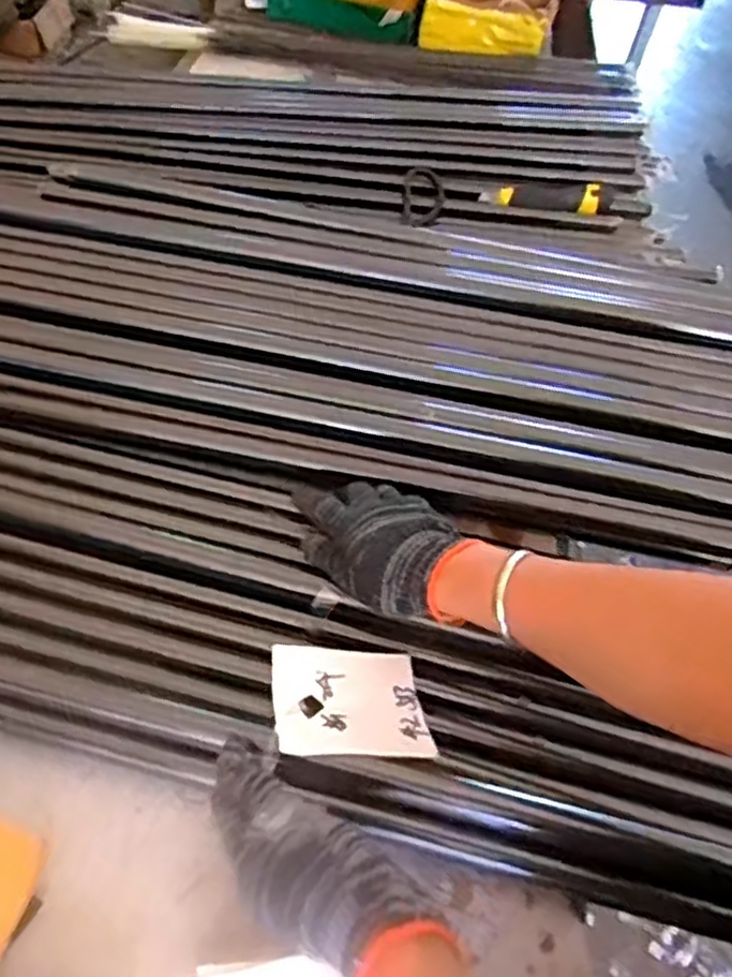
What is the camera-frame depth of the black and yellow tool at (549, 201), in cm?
91.9
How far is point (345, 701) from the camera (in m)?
0.480
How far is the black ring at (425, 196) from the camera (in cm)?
92.9
